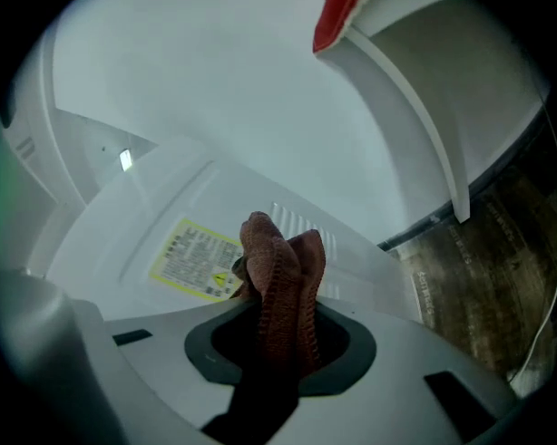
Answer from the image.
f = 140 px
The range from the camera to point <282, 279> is 8.0 cm.
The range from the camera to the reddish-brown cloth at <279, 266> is 8.3 cm.
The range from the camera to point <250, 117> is 26.4 cm.
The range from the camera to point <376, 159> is 28.2 cm.
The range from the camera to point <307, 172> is 35.0 cm.
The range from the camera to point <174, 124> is 27.7 cm.
